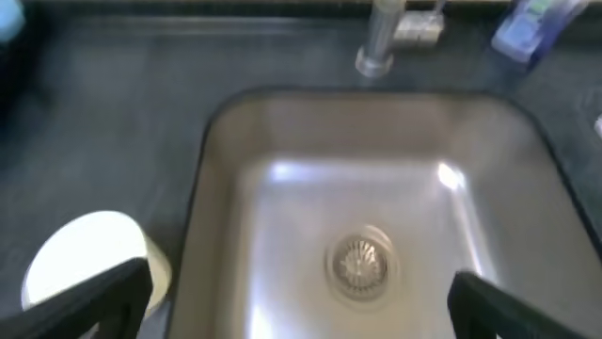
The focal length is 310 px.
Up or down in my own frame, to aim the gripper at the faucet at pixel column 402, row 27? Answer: Up.
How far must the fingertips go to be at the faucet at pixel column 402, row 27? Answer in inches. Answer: 14.8 in.
